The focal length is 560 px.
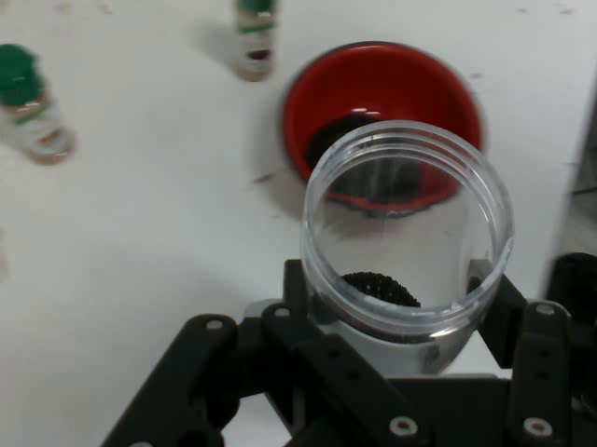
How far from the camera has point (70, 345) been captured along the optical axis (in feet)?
1.32

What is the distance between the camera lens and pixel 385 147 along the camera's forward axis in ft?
0.61

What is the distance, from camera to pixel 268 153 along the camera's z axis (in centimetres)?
47.6

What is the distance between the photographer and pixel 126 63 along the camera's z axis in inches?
19.79

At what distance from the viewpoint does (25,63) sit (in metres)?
0.37

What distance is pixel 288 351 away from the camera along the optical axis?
0.13 metres

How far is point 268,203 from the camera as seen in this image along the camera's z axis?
457 mm

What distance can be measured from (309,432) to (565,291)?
89.9 centimetres

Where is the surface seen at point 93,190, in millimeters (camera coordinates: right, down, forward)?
(-163, -26, 451)

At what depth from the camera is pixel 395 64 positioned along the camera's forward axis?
1.498ft

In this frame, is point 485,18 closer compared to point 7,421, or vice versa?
point 7,421

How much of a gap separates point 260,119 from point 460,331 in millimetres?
358

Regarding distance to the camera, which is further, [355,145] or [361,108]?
[361,108]

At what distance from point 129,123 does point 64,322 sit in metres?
0.17

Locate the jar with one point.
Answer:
[406, 244]

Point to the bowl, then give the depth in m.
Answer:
[318, 92], 0.453 m

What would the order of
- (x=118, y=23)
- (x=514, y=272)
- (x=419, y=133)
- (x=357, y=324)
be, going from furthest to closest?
(x=118, y=23) → (x=514, y=272) → (x=419, y=133) → (x=357, y=324)

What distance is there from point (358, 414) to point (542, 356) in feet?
0.15

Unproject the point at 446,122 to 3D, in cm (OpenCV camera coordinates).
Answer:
(11.8, -8.1, 45.4)
